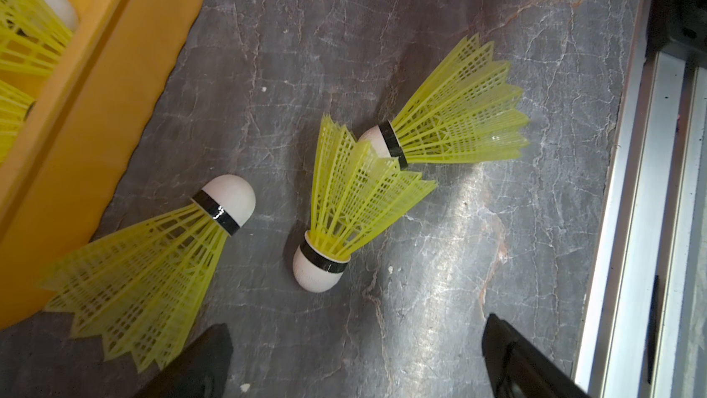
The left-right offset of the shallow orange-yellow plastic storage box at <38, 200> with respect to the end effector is 12.1cm left.
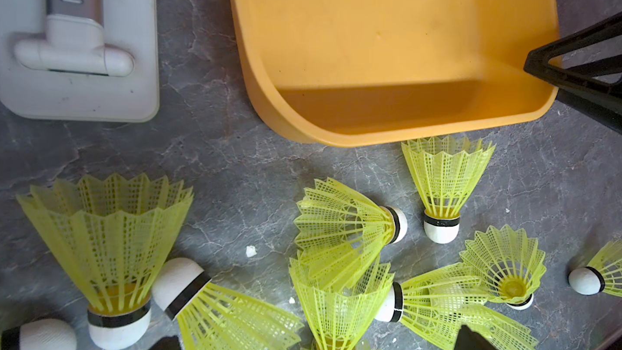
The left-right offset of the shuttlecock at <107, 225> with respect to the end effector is 8.3cm left.
